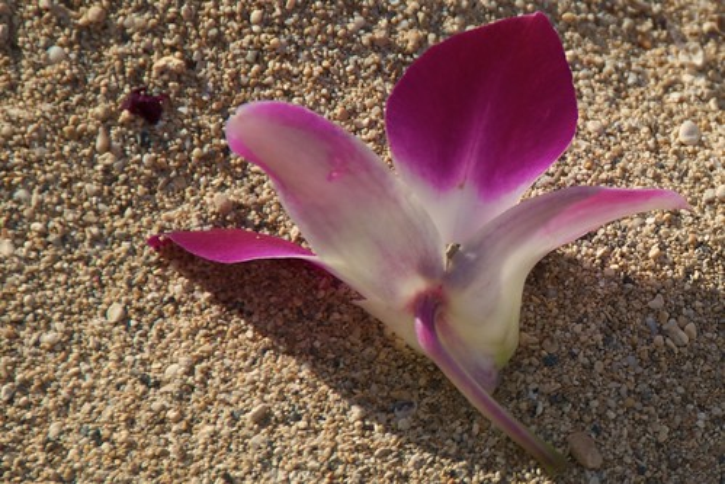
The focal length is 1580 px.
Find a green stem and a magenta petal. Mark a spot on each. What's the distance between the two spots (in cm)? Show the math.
Green stem: pixel (478, 391), depth ≈ 17.0 cm
Magenta petal: pixel (483, 118), depth ≈ 17.4 cm
Difference in the image plane ≈ 3.0 cm
Depth difference = 17.4 − 17.0 = 0.4 cm
Straight-line distance = √(difference in the image plane² + depth difference²) = √(3.0² + 0.4²) = 3.0 cm
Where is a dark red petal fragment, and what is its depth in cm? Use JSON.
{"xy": [144, 105], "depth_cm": 19.6}
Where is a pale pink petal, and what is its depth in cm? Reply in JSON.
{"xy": [520, 250], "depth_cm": 17.3}
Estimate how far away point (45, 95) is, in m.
0.20
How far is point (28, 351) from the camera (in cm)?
18.6
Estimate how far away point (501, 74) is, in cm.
17.3
